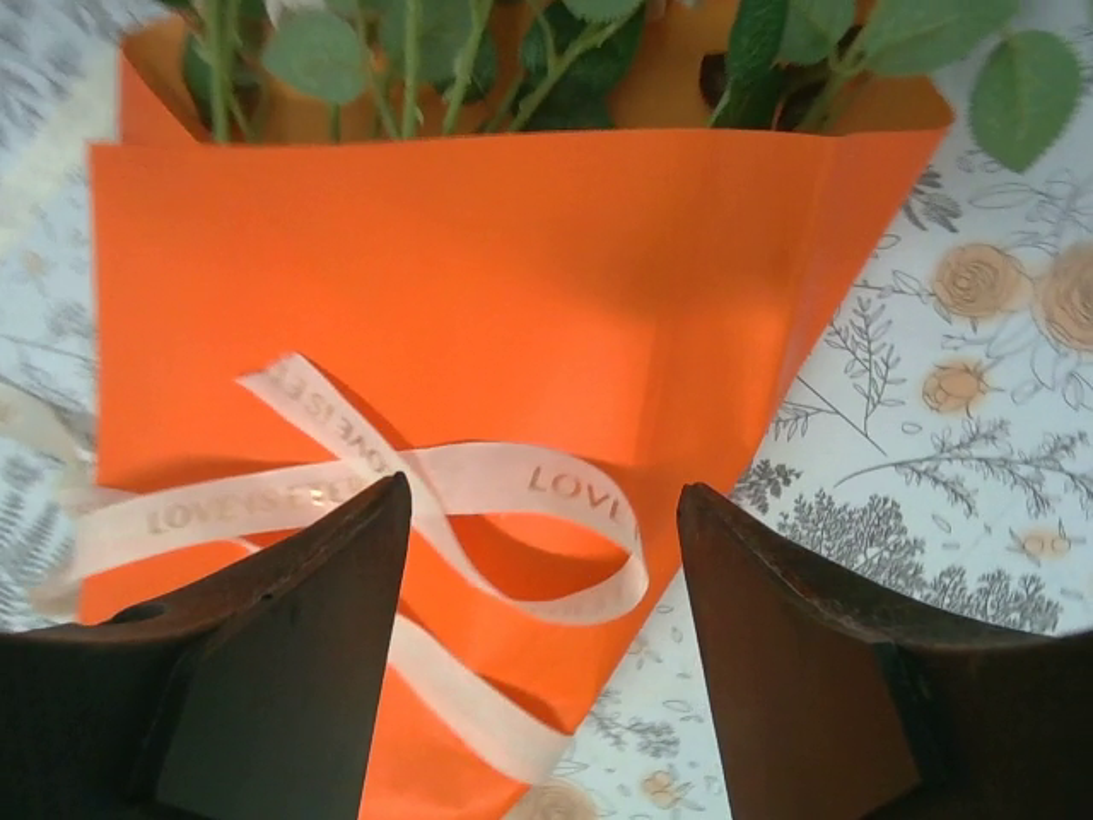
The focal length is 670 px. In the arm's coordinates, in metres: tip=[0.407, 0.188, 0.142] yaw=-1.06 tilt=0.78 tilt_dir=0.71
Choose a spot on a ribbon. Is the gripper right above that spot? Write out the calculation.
Ribbon: pixel (475, 477)
Going straight down, the gripper lands at: (588, 444)
Error right in the image ≈ -0.039 m
Error up in the image ≈ -0.012 m
Image right, in the arm's axes = (cos(yaw), sin(yaw)) = (cos(-1.06), sin(-1.06)) = (0.489, -0.872)
Image up, in the arm's axes = (-sin(yaw), cos(yaw)) = (0.872, 0.489)
Move = error right × image right + error up × image up = -0.039 × (0.489, -0.872) + (-0.012) × (0.872, 0.489) = (-0.030, 0.028) m
Goal = tip + move = (0.407, 0.188) + (-0.030, 0.028) = (0.377, 0.216) m
Distance to move = √((-0.030)² + 0.028²) = 0.041 m
Lined up (within 0.02 m)? 0.041 ≥ 0.02, so no
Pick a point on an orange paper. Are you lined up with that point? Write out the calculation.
Orange paper: pixel (617, 298)
Going straight down, the gripper lands at: (588, 444)
Error right in the image ≈ 0.010 m
Error up in the image ≈ 0.047 m
Image right, in the arm's axes = (cos(yaw), sin(yaw)) = (cos(-1.06), sin(-1.06)) = (0.489, -0.872)
Image up, in the arm's axes = (-sin(yaw), cos(yaw)) = (0.872, 0.489)
Move = error right × image right + error up × image up = 0.010 × (0.489, -0.872) + 0.047 × (0.872, 0.489) = (0.046, 0.014) m
Goal = tip + move = (0.407, 0.188) + (0.046, 0.014) = (0.453, 0.202) m
Distance to move = √(0.046² + 0.014²) = 0.048 m
Lined up (within 0.02 m)? 0.048 ≥ 0.02, so no
